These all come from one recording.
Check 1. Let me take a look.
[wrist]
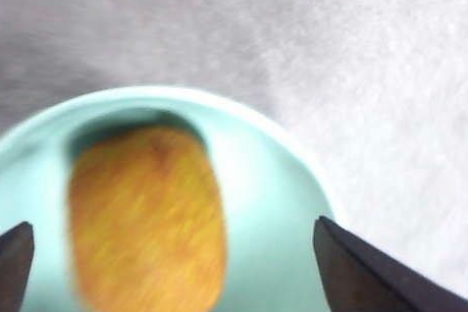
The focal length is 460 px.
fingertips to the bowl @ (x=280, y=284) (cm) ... 9
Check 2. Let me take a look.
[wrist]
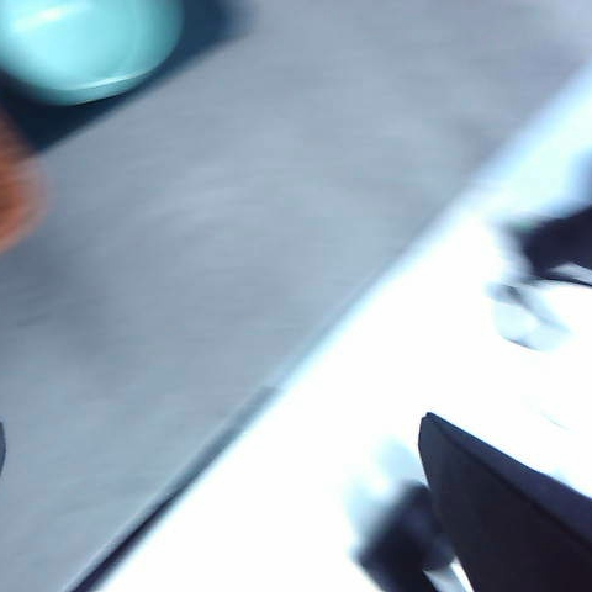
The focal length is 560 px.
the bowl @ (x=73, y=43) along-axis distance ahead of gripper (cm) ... 39
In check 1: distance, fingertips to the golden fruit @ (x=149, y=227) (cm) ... 2
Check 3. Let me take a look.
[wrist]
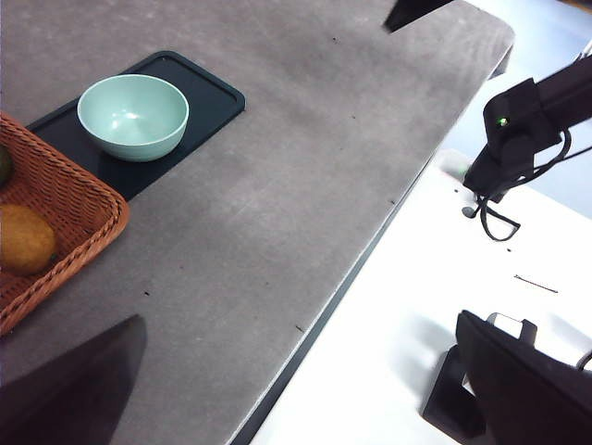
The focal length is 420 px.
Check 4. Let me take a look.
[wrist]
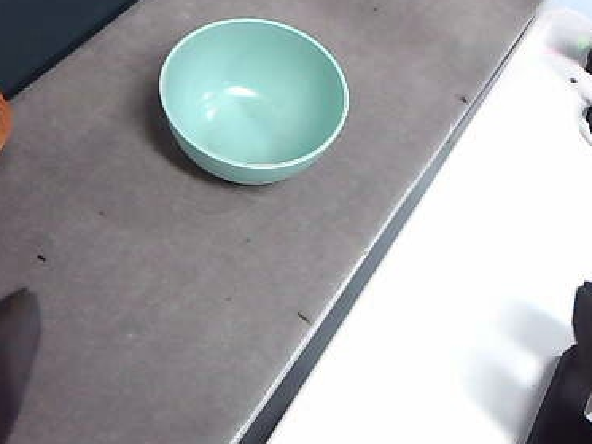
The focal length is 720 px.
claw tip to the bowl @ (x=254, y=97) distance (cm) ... 40
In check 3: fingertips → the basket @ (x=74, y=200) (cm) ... 39
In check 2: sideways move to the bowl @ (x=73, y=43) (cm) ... left 11
